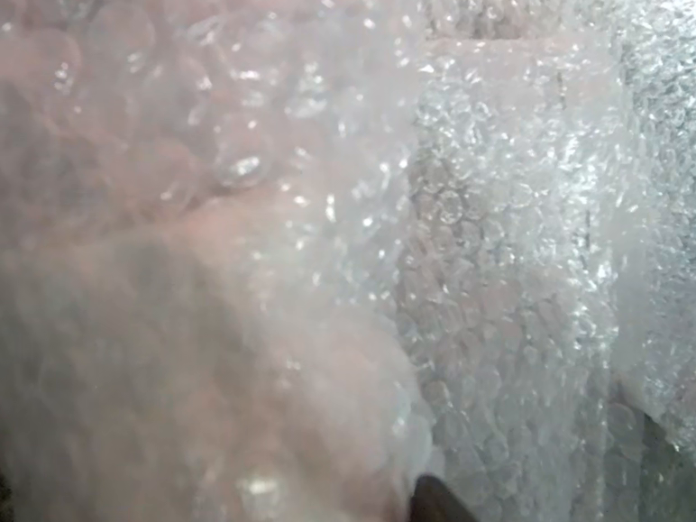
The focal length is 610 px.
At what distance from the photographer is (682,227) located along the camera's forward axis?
31.9 centimetres

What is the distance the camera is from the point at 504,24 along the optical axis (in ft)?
0.75

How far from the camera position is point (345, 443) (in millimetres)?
86

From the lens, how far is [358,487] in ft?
0.28
